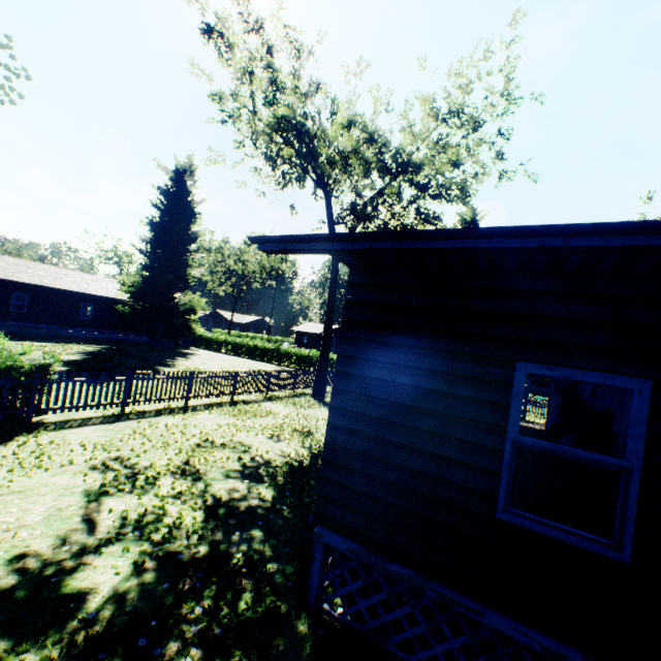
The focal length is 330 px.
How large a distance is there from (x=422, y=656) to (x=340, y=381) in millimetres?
3127

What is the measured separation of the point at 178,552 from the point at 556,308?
6.00 m

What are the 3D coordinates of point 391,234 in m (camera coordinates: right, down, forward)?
(0.52, -0.81, 2.81)

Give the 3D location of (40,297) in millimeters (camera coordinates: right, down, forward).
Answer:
(-25420, -2855, 29000)

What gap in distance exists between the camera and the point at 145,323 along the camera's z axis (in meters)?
31.9

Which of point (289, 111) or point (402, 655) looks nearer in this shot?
point (402, 655)

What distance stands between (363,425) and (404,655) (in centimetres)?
256

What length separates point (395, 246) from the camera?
9.39 ft

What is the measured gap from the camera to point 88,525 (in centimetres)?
527

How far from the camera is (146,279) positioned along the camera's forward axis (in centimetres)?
3200

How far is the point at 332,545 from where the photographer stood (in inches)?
161

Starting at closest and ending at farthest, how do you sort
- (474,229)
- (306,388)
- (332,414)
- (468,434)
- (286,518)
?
(474,229) < (468,434) < (332,414) < (286,518) < (306,388)

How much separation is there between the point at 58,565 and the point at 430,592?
15.6 feet

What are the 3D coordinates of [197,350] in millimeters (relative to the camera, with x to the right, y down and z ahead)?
(-15385, 2335, 38312)

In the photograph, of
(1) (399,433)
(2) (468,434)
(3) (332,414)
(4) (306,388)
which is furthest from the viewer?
(4) (306,388)

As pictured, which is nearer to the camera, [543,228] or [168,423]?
[543,228]

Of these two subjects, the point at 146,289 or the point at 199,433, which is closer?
the point at 199,433

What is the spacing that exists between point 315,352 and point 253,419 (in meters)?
21.4

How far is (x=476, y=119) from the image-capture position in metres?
17.9

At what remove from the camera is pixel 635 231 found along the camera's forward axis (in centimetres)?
206

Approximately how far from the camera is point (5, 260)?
2938cm

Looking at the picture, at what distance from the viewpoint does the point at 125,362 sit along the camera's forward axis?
2223 centimetres

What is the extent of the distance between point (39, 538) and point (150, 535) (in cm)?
148
